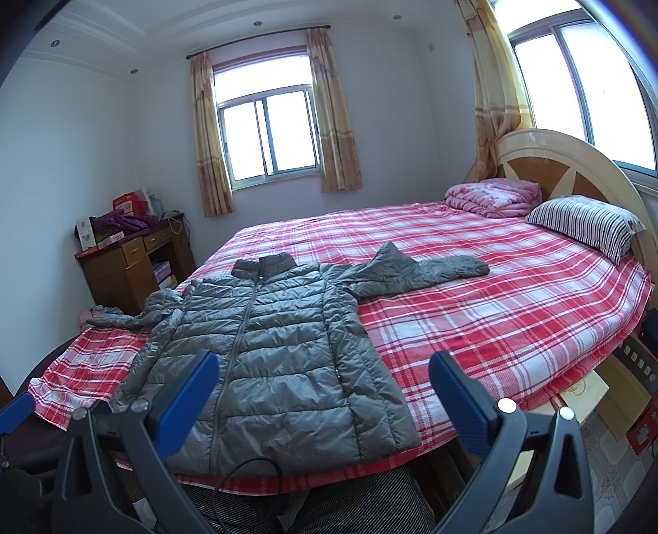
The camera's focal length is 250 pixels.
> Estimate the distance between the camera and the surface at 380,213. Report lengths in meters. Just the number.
1.48
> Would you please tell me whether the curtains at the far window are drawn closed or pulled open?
They are pulled open to either side of the window.
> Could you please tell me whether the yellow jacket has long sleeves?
The jacket is grey, with long sleeves.
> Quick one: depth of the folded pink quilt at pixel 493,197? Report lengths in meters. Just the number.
1.05
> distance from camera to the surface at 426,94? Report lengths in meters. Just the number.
1.96
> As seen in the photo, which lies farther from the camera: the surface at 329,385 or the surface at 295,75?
surface at 295,75
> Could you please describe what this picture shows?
A bedroom with a puffer jacket spread out on a bed with checked bedding, a pillow and quilt near the headboard, a cluttered wooden desk in the corner, two bright windows, and gripper parts in the foreground.
